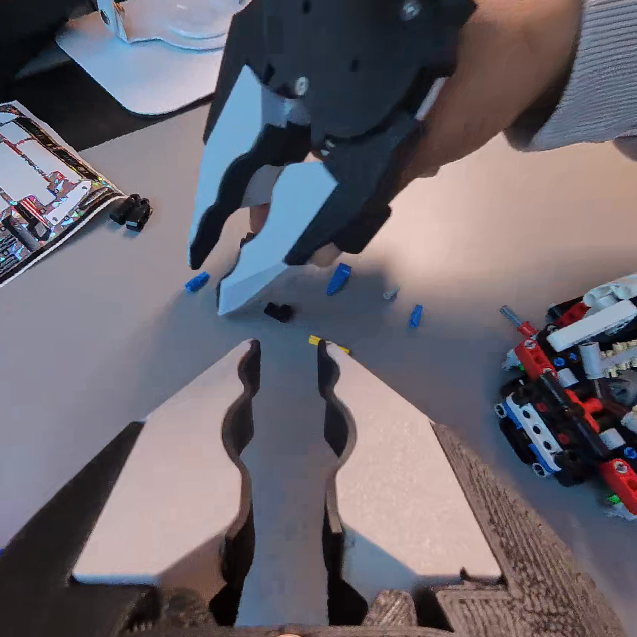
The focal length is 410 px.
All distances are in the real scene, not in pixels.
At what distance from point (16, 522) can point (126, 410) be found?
0.226ft

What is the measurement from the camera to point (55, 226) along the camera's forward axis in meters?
0.260

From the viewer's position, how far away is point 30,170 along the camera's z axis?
28.2 cm

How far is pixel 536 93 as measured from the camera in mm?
183

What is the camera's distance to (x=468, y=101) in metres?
0.174

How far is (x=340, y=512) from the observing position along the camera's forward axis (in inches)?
2.74

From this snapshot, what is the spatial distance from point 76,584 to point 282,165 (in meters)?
0.198

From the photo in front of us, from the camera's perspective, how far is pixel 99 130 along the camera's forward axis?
323mm

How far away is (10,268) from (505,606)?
0.972ft

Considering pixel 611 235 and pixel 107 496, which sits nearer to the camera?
pixel 107 496

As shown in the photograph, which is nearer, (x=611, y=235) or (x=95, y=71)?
(x=611, y=235)

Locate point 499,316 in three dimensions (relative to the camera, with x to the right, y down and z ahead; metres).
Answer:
(0.105, 0.001, 0.248)

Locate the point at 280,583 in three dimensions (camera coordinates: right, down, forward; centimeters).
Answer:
(-1.7, 11.5, 15.9)

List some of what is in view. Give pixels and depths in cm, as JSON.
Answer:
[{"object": "blue wedge", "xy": [339, 278], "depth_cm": 25.0}, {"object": "small blue pin", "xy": [197, 281], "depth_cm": 24.4}]

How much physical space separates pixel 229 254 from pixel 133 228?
2.59 inches

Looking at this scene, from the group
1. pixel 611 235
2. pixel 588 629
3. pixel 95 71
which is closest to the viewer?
pixel 588 629

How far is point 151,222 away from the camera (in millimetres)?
274

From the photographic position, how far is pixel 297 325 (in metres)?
0.236
